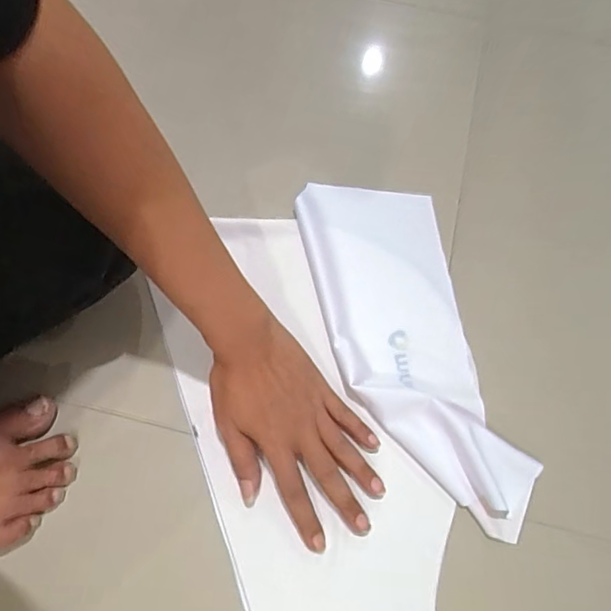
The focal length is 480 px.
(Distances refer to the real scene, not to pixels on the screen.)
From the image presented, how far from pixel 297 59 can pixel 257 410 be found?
0.604 metres

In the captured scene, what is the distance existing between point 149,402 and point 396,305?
0.256m

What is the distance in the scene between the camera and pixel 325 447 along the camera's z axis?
1.365 feet

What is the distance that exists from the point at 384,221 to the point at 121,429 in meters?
0.332

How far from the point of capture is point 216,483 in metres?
0.425

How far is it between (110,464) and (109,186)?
26.0 centimetres

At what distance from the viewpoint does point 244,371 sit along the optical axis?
39.8cm

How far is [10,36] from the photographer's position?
0.228 m

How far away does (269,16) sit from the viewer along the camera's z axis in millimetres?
706

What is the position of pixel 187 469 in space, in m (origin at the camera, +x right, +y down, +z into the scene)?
(-0.107, 0.148, 0.437)

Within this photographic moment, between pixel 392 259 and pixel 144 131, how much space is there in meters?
0.289

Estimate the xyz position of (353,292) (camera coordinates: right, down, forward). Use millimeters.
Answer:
(49, -13, 491)

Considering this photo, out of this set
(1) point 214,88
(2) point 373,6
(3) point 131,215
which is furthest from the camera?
(1) point 214,88

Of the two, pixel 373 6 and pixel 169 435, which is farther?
pixel 373 6

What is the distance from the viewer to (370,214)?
20.40 inches

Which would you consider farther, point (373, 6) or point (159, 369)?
point (373, 6)

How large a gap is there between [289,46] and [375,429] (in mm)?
611

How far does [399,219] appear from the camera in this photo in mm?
514

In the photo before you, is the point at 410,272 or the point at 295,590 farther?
the point at 410,272

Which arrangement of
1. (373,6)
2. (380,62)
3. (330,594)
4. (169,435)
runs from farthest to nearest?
1. (380,62)
2. (373,6)
3. (169,435)
4. (330,594)

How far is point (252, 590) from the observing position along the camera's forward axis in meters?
0.397

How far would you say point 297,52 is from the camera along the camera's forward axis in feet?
2.491

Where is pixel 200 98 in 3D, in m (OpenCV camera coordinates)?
(-0.193, -0.382, 0.893)
